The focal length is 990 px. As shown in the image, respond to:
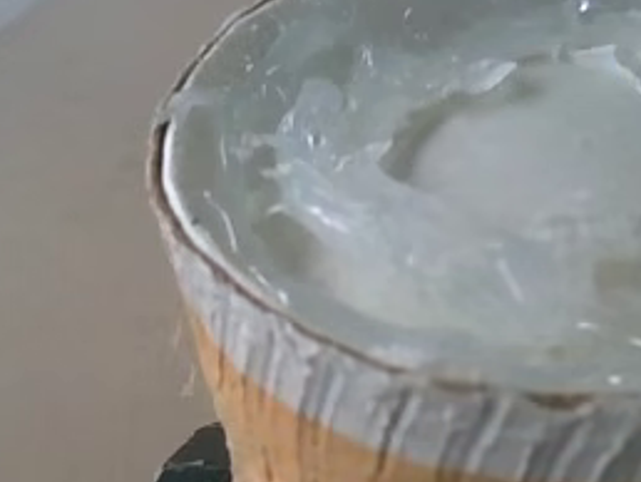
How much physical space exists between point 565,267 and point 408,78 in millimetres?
22

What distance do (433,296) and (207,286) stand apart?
0.014m

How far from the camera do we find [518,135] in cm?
7.1

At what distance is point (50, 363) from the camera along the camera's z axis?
0.510 feet

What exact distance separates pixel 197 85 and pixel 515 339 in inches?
1.19

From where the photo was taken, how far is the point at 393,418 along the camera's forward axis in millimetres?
53

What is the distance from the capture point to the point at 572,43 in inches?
3.03

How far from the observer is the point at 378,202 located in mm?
65

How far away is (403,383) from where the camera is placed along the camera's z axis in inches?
2.05

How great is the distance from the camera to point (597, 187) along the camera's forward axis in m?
0.066

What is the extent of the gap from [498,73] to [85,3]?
218mm

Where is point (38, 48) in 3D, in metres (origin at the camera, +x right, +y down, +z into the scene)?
(-0.068, -0.046, 0.254)

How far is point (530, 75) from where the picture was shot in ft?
0.246

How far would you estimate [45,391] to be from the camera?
150 mm

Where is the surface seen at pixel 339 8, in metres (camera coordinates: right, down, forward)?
(0.002, -0.018, 0.079)

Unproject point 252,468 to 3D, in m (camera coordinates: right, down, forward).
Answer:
(-0.004, 0.014, 0.061)
